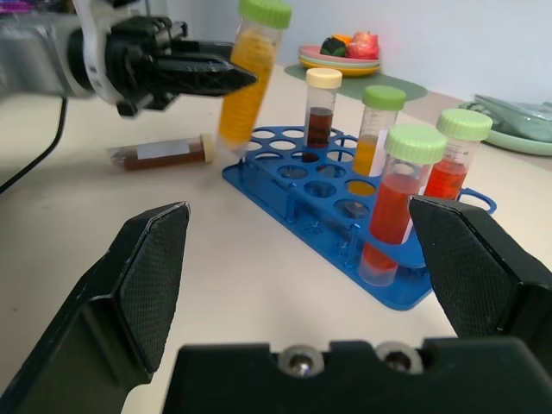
<question>Is the distance from the camera to the loose brown tube @ 165,153 smaller than the distance from the camera to the cream cap @ 324,78?</question>
<answer>no</answer>
<question>Pixel 330,72 and pixel 467,209: which of them is farther from the lens?</question>
<answer>pixel 330,72</answer>
<question>Is pixel 469,241 farther from the camera than pixel 290,134, or is it the other way around?</question>
<answer>pixel 290,134</answer>
